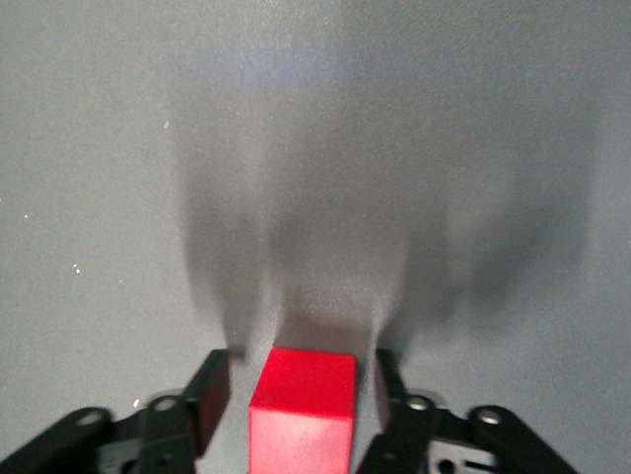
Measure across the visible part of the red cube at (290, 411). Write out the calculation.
Actual size ≈ 3.5 cm
Opposite edges: (249, 410), (353, 413)
Size in pixels = √((353 − 249)² + (413 − 410)²) = 104 px
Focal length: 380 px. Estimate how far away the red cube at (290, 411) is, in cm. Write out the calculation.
Distance from the camera = focal length × actual size / size in pixels = 380 × 3.5 / 104 = 12.8 cm
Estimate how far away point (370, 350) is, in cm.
15.4
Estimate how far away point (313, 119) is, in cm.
13.1
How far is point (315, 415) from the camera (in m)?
0.126
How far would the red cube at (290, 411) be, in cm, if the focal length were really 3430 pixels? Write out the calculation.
Distance from the camera = focal length × actual size / size in pixels = 3430 × 3.5 / 104 = 115.4 cm
